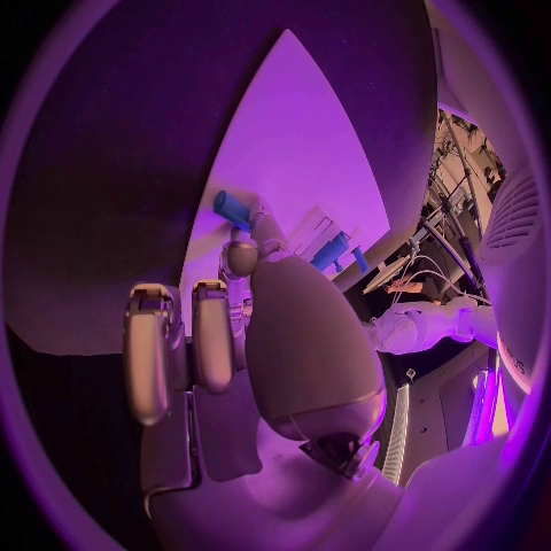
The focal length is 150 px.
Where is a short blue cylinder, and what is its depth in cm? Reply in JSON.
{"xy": [232, 209], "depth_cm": 10.6}
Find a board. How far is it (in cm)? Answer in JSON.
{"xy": [299, 150], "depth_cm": 10.0}
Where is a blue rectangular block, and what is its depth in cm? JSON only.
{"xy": [330, 251], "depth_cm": 19.0}
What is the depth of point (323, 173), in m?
0.124
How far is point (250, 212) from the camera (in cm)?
11.8
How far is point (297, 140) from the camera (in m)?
0.093
